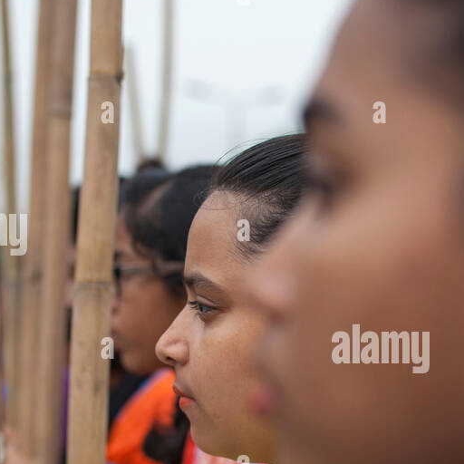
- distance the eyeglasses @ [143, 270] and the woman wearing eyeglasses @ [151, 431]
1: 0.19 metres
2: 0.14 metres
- 1: 0.19 metres
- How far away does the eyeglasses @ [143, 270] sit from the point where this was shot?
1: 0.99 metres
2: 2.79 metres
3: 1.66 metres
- 3: 1.66 metres
